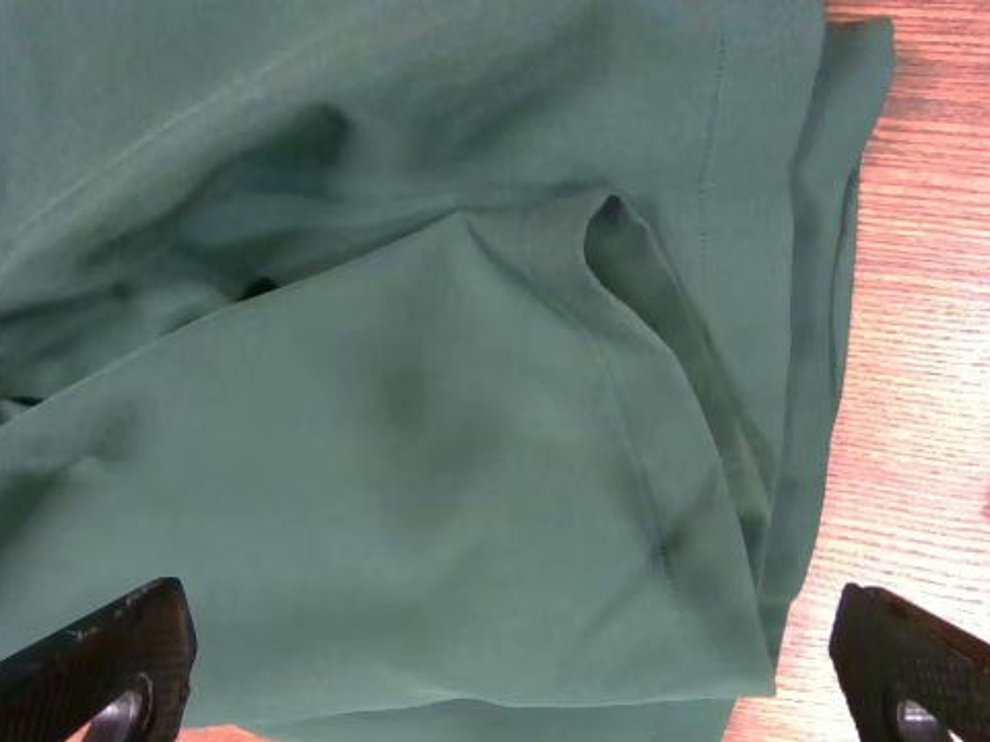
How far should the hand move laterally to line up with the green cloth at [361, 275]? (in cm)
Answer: left 4.6 cm
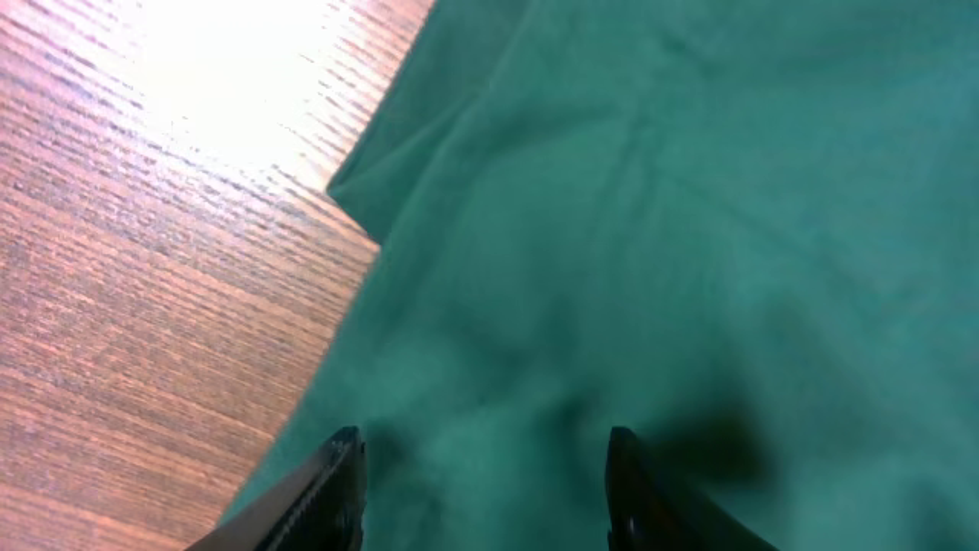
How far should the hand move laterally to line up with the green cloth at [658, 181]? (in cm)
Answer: right 4.6 cm
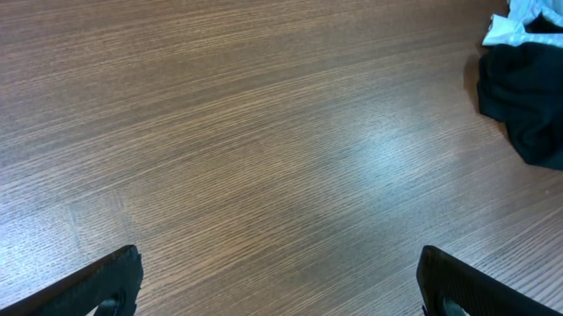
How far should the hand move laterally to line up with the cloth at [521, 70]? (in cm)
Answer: right 29.5 cm
